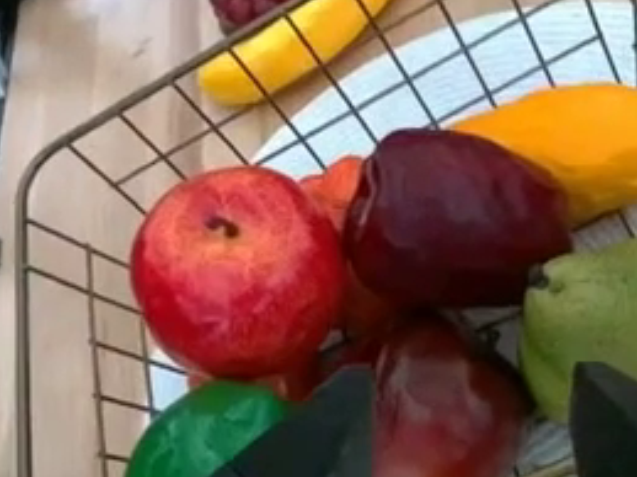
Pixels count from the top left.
What's the z-distance of pixel (330, 188) from the camera in centimetres?

The camera is 35.0 cm from pixel (330, 188).

Say whether pixel (163, 237) is located less than 51 cm from the camera that shot this. Return a boolean.

true

Judge whether pixel (77, 222) lies more than 23 cm away from the camera. Return a boolean.

true

For my depth test, please say which of pixel (316, 414) and pixel (549, 256) is the farther object.

pixel (549, 256)

From the camera, how far is pixel (495, 212) in centimetres?

Around 27.4 cm.

